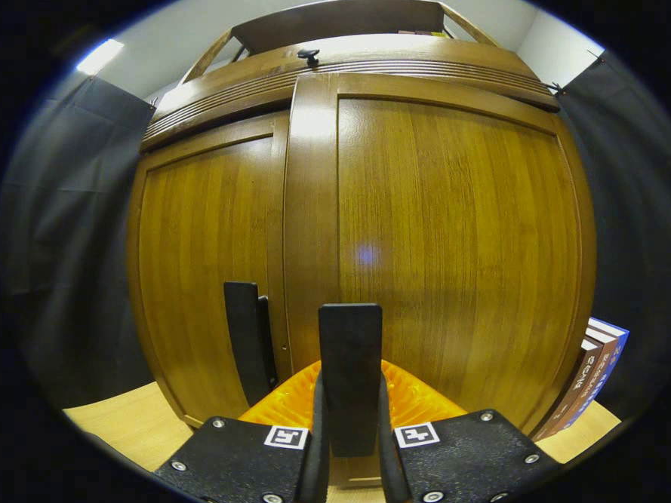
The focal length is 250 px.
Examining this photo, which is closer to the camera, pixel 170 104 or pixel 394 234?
pixel 394 234

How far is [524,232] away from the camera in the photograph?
15.1 centimetres

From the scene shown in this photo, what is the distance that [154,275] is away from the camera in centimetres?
25.0

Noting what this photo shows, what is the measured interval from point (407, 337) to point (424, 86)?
0.235m

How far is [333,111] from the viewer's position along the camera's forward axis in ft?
0.520

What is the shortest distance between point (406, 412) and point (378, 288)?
0.099 m

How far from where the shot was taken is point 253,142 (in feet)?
0.716

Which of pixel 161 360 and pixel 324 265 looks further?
pixel 161 360

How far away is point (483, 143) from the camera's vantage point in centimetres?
15.0

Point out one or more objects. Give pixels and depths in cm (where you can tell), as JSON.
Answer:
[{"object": "cabinet", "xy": [461, 239], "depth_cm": 15.9}, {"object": "books", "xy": [593, 383]}]

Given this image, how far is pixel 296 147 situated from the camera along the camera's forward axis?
0.159 metres

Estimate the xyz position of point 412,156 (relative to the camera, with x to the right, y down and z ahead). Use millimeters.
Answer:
(56, -80, 158)

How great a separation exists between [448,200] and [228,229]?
202 millimetres

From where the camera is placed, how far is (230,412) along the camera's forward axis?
24.5 cm

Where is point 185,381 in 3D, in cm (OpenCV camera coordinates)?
(-22.6, 21.8, 25.5)

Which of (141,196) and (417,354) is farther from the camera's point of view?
(141,196)

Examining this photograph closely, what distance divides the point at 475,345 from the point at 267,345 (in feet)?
0.595

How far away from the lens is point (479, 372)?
15.5 cm
